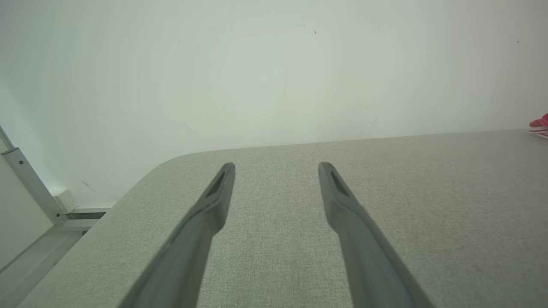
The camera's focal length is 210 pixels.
> What's the depth of the spot at pixel (x=252, y=290) in this frame? Reply in plain English.
The depth of the spot at pixel (x=252, y=290) is 204 millimeters.
> What's the depth of the spot at pixel (x=488, y=201) in this frame? Reply in plain English.
The depth of the spot at pixel (x=488, y=201) is 262 millimeters.
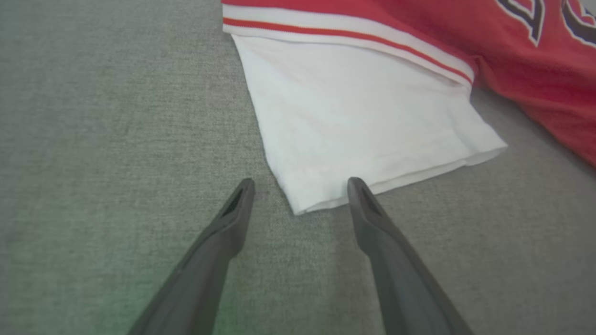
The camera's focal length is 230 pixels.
> What's the depth of the white sleeve at (x=365, y=115) in this frame? Reply in plain English.
The depth of the white sleeve at (x=365, y=115) is 133 millimeters.
> What's the depth of the spot at pixel (x=326, y=25) in this frame? Reply in plain English.
The depth of the spot at pixel (x=326, y=25) is 145 millimeters.
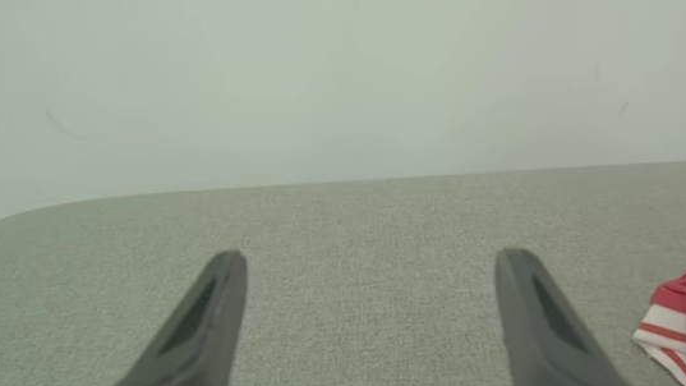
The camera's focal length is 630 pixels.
> What's the depth of the spot at pixel (x=344, y=191) in this frame? Reply in plain English.
The depth of the spot at pixel (x=344, y=191) is 476 millimeters.
> What's the depth of the spot at pixel (x=473, y=146) in this frame? Reply in plain English.
The depth of the spot at pixel (x=473, y=146) is 668 millimeters.
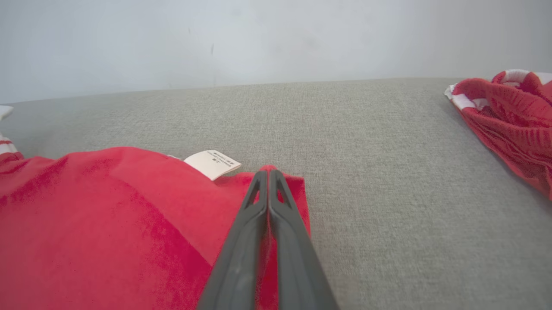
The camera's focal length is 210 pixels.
> What's the depth of the white care label at (x=212, y=163) in this frame? Reply in plain English.
The depth of the white care label at (x=212, y=163) is 167 millimeters.
> What's the depth of the pale wall at (x=258, y=39) in this frame? Reply in plain English.
The depth of the pale wall at (x=258, y=39) is 383 millimeters.
